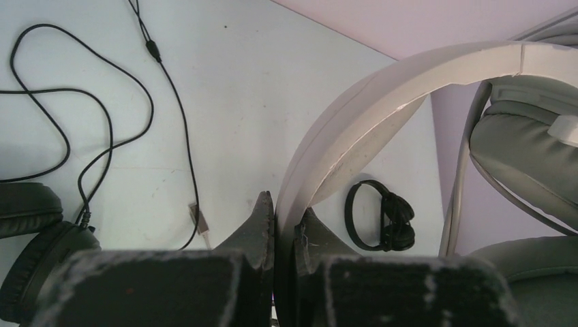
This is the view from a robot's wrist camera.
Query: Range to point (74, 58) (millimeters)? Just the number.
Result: 409
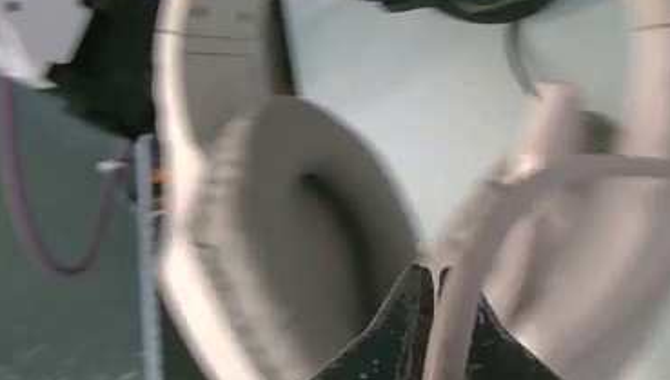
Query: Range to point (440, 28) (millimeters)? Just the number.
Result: 512
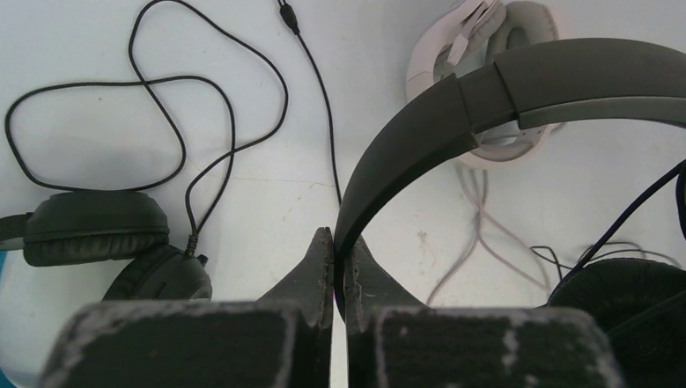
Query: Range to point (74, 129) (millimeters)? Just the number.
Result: 370
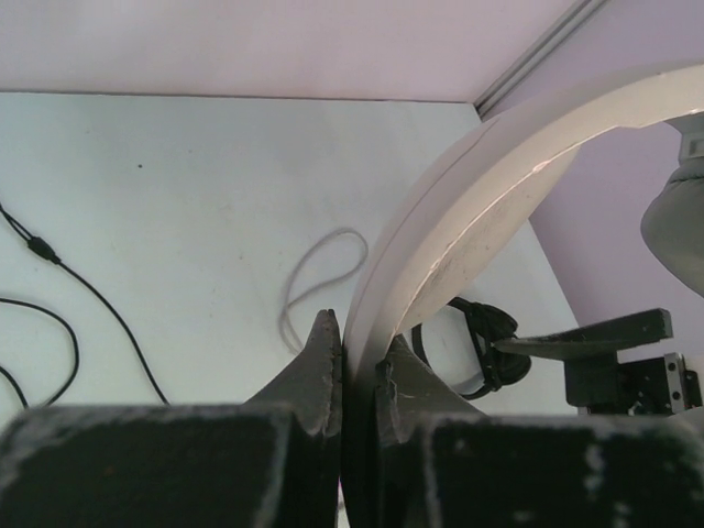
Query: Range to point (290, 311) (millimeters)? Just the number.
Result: 608
